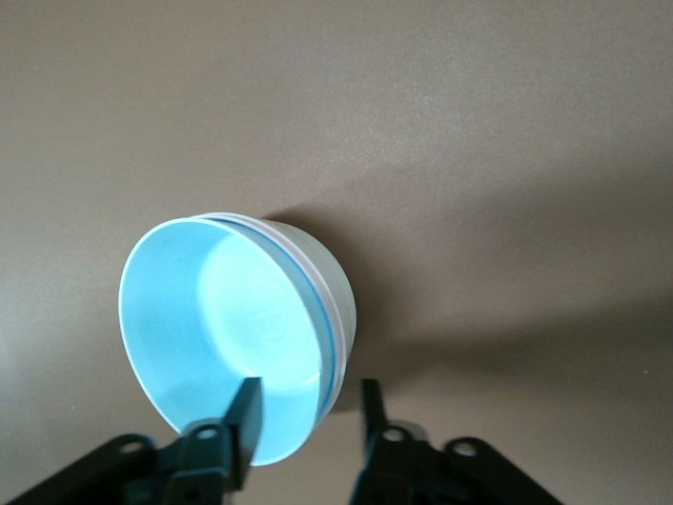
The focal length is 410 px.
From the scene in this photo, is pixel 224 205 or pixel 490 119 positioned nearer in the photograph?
pixel 490 119

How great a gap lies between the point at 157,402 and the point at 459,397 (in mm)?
155

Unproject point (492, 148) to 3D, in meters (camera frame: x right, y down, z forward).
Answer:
(0.069, -0.047, 0.182)

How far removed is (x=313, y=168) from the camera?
0.716 ft

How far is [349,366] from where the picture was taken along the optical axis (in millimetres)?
234

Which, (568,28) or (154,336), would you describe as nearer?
(568,28)

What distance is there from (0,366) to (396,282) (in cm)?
40.4

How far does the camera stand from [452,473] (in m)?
0.105

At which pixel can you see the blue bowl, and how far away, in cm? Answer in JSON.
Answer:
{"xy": [210, 327], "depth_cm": 24.0}

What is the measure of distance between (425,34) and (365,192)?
77mm

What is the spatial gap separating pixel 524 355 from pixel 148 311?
19.1cm

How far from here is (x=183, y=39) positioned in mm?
233

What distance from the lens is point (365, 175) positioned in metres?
0.208

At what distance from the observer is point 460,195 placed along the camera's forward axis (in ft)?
0.629

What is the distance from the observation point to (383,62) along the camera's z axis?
0.193 m

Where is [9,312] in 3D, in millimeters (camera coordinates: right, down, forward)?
(-295, 53, 361)

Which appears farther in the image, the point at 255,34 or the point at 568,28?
the point at 255,34

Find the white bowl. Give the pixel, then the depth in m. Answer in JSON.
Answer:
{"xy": [328, 277], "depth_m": 0.190}

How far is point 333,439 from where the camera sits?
249 millimetres
